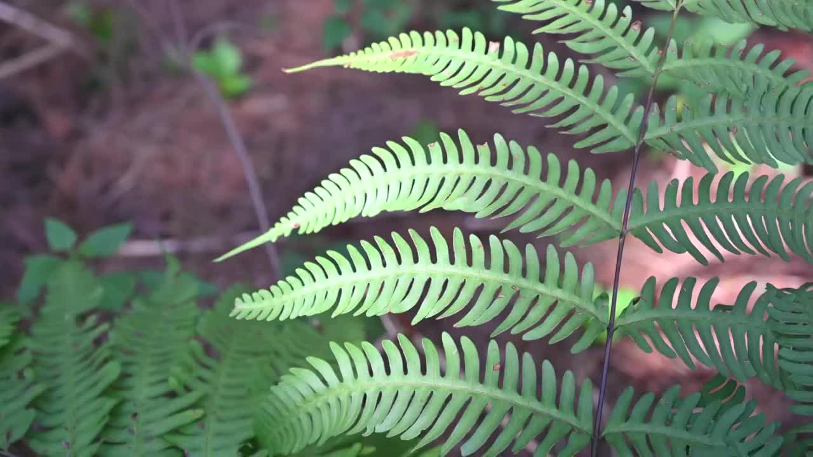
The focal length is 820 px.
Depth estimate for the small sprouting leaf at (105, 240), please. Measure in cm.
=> 33.2 centimeters
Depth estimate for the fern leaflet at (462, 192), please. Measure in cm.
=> 21.9 centimeters
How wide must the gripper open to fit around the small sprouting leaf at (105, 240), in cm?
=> 1.1 centimeters
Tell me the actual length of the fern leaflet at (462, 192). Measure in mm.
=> 110 millimeters
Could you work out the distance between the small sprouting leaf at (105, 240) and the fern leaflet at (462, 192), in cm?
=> 17.8 centimeters
